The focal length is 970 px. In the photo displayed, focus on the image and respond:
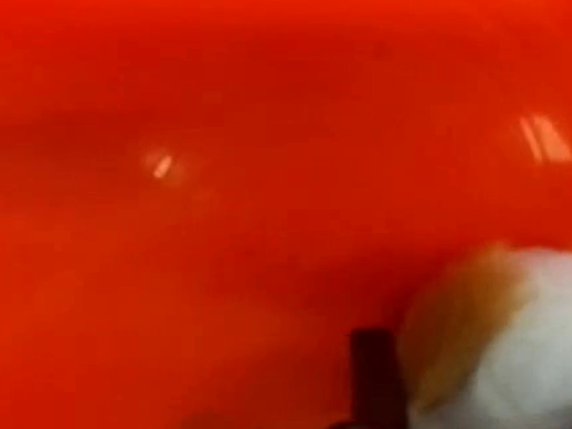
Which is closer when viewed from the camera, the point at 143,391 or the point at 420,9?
the point at 420,9

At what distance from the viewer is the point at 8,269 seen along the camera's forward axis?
0.17 metres

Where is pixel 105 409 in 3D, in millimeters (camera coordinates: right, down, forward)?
(-32, 35, 176)

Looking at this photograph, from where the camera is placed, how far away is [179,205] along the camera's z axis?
0.16m

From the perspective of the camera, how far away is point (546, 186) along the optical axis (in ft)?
0.54

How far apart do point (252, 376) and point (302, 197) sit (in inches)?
1.37

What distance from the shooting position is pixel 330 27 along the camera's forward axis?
0.15 metres

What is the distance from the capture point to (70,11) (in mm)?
153

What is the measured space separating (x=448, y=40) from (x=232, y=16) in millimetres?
34

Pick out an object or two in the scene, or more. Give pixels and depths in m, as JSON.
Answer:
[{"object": "round red-orange plate", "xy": [244, 137], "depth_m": 0.161}]

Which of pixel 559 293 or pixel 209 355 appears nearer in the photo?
pixel 559 293

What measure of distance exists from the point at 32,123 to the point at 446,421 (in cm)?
8.0

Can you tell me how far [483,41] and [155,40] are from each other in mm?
52

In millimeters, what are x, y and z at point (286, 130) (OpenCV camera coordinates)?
(0, -14, 161)

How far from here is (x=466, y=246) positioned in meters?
0.17

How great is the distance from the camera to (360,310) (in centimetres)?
17.2

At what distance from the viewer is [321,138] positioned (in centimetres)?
16.1
